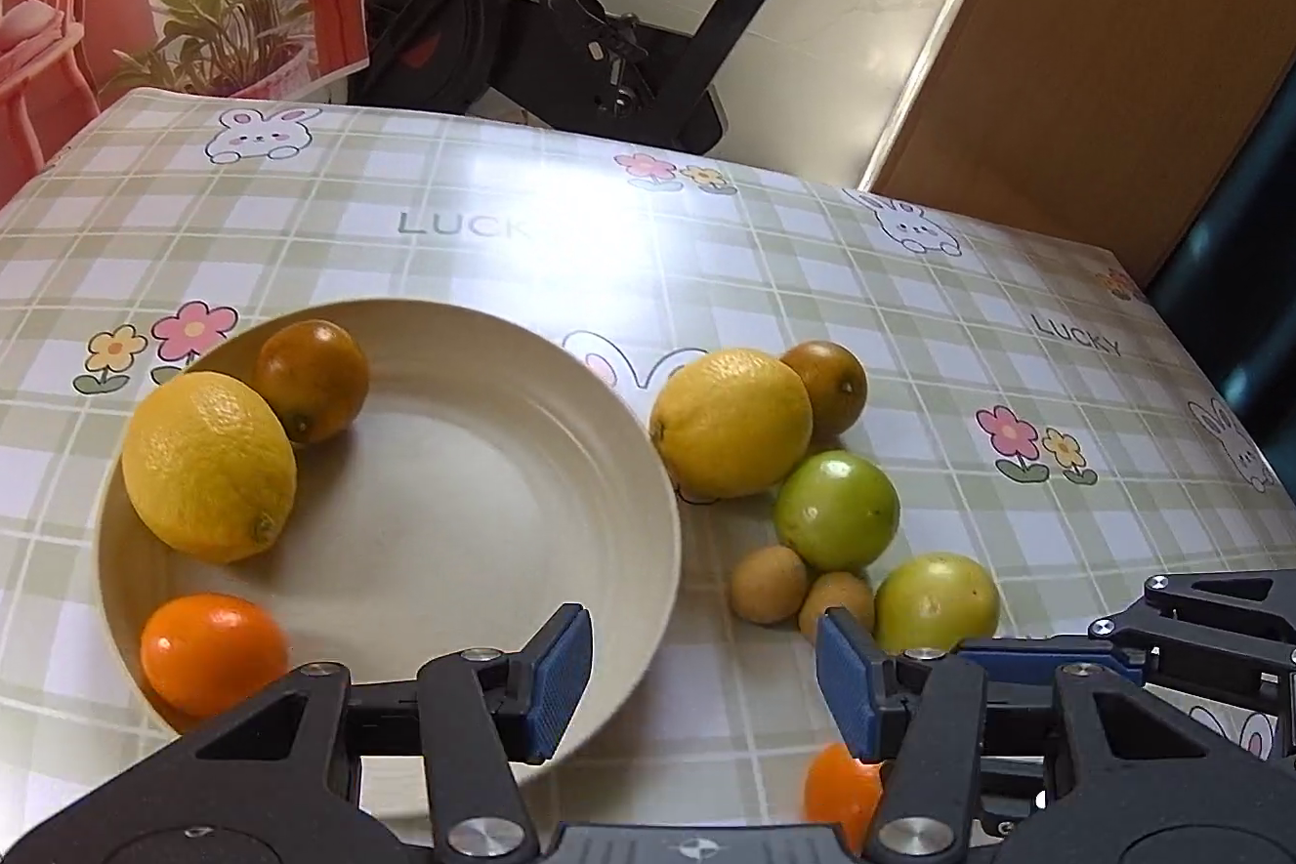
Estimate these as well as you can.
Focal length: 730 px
In this photo, which way should my eyes move to go from the small orange at pixel (207, 651) to the green fruit at pixel (837, 511), left or right?
right
If the image's left-right axis were reversed, which side of the green fruit at pixel (837, 511) would the lemon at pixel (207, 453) be on: left or right?
right
Would cropping away the left half of this picture keep the small orange at pixel (207, 651) in view?
no
